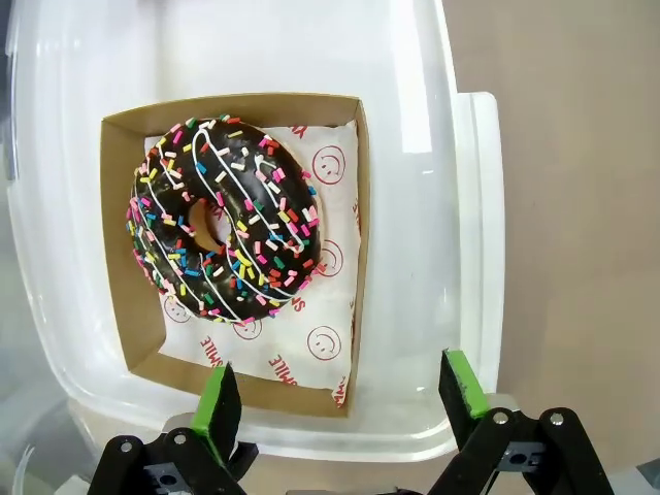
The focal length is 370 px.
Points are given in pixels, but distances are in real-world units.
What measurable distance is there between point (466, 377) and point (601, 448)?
18.2 cm

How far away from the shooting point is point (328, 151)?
6.56 inches

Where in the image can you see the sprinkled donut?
(222, 217)

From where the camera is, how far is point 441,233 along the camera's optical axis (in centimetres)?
16.2

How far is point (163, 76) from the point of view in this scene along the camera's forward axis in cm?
17.5

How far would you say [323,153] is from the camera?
0.167 m

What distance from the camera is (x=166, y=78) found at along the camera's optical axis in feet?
0.573

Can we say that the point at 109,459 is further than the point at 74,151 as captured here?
No

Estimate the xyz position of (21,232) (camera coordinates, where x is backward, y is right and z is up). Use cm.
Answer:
(-20.3, -22.1, 1.4)

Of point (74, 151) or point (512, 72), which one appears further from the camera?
point (74, 151)

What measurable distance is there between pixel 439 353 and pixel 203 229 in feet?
0.423

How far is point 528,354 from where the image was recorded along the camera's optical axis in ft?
0.582

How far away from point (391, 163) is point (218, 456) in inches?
5.33

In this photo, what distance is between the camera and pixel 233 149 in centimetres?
13.9

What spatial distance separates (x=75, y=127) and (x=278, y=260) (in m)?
0.175

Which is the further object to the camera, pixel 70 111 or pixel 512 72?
pixel 70 111

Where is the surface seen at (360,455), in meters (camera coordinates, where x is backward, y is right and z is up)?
(-0.184, 0.017, -0.111)

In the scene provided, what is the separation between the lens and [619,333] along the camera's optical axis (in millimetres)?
164
